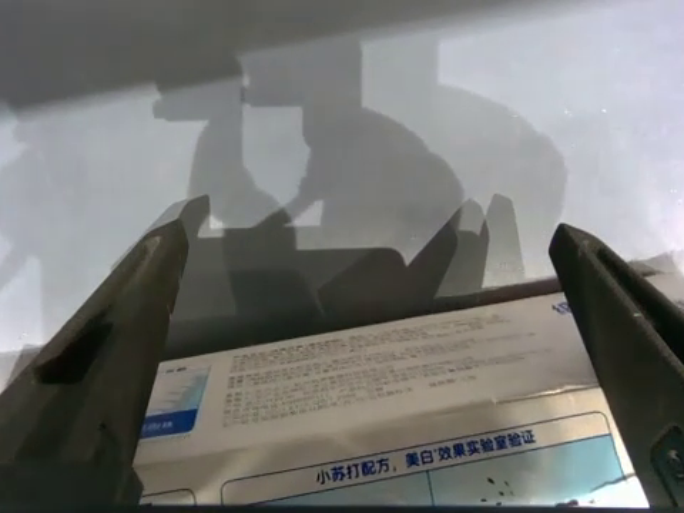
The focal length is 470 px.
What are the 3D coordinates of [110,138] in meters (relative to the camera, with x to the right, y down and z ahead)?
(-0.073, -0.037, 0.145)

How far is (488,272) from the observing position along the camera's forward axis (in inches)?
6.11

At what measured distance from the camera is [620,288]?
0.10 meters

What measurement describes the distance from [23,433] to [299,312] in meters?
0.09

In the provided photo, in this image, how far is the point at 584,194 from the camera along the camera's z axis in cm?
15.7

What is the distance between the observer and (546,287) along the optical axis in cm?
15.8

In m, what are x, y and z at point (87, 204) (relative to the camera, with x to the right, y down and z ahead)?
(-0.080, -0.016, 0.143)

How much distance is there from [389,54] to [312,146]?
1.57 inches

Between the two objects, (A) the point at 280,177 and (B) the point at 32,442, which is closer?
(B) the point at 32,442

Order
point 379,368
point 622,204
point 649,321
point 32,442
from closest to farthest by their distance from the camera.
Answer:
1. point 32,442
2. point 649,321
3. point 379,368
4. point 622,204

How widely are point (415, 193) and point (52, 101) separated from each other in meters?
0.12

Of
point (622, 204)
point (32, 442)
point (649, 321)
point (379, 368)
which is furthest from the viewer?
point (622, 204)

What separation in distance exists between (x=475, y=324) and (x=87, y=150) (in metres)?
0.13

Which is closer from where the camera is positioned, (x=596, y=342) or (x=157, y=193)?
(x=596, y=342)

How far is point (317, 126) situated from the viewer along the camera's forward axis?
150mm

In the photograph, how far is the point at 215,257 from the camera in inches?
5.79

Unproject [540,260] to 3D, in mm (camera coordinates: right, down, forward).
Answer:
(66, 1, 156)

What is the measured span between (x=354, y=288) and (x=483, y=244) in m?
0.04

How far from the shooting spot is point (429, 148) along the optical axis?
0.15 m

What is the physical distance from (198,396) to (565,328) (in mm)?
104

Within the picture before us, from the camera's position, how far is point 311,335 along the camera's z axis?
0.484 ft

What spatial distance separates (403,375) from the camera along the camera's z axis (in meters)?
0.12

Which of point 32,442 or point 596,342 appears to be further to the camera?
point 596,342
